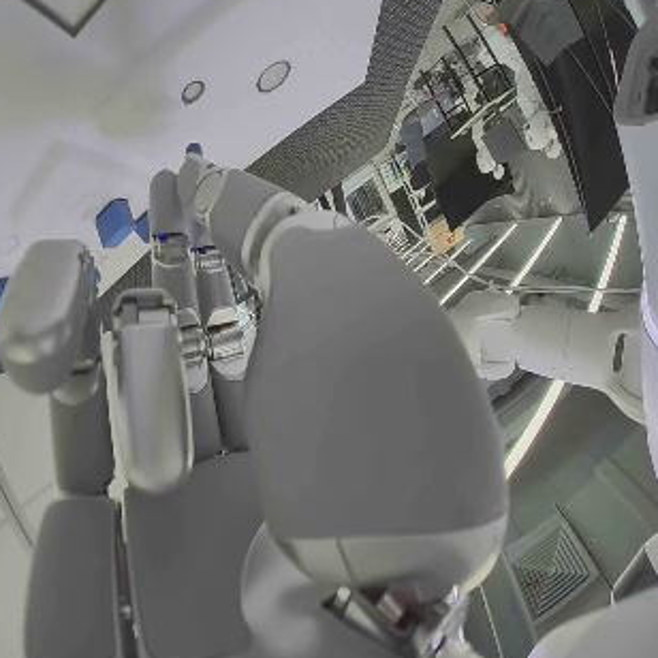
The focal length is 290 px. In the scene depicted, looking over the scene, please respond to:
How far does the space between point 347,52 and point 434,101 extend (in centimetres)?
238.6

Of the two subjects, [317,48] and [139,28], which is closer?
[139,28]

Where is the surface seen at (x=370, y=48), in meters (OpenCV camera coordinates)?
(0.040, -0.171, 0.179)

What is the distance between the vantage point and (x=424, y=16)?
178 mm

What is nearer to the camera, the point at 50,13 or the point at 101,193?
the point at 50,13

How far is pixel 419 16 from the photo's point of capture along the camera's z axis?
6.86 inches

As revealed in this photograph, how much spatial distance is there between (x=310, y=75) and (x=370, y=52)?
6.5 centimetres

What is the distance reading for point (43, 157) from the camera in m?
0.071

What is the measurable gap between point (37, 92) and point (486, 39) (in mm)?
2952

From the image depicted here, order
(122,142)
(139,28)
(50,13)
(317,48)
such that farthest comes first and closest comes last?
(317,48) → (122,142) → (139,28) → (50,13)

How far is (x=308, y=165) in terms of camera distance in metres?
0.361

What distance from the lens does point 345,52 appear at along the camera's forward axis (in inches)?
6.40

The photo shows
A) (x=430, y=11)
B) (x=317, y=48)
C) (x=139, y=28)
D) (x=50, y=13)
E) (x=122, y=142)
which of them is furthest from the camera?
(x=430, y=11)

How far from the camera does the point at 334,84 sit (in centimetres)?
19.6

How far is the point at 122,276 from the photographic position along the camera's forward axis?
268 mm

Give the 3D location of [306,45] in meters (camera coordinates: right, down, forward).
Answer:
(-0.007, -0.128, 0.131)

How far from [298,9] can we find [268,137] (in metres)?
0.111

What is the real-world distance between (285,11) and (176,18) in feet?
0.181

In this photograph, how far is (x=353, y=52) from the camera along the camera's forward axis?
17.0 cm

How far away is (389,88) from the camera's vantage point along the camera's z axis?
286 mm

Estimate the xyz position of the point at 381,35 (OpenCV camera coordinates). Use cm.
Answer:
(4.9, -17.7, 17.3)

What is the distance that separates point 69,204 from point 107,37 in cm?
8.9
